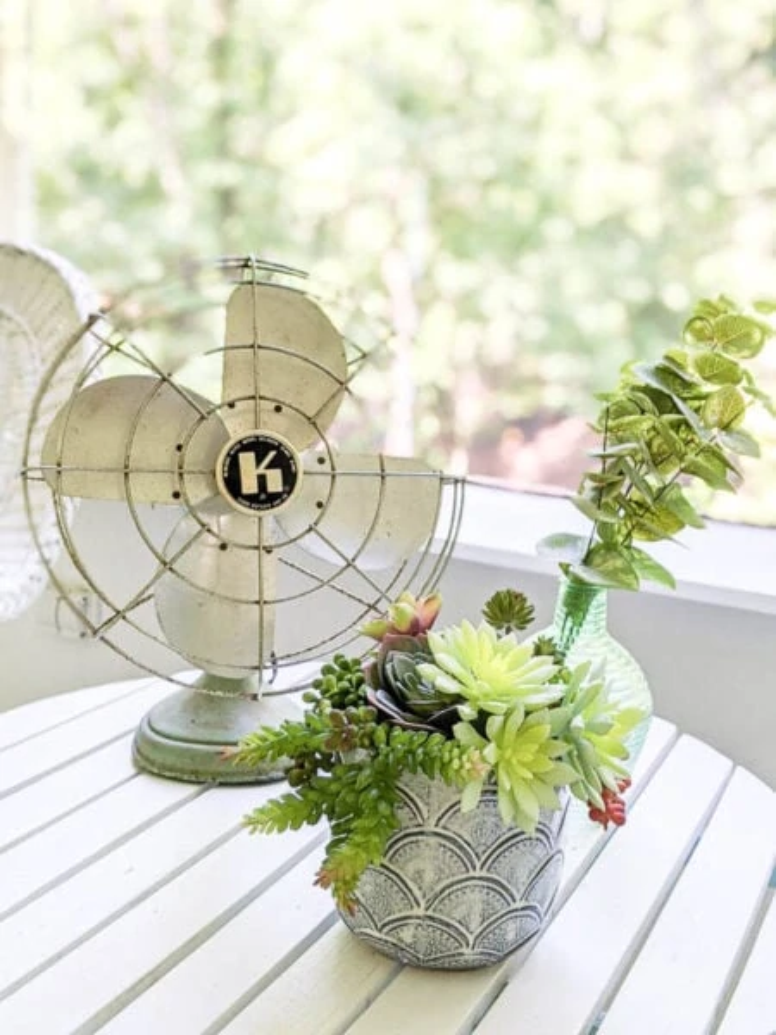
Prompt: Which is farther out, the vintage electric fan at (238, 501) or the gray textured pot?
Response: the vintage electric fan

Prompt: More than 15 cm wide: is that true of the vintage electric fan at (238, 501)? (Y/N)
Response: Y

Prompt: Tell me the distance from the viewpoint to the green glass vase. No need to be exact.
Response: approximately 132 cm

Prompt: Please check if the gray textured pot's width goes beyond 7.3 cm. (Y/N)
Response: Y

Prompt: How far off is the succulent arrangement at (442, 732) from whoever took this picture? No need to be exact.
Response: approximately 111 cm

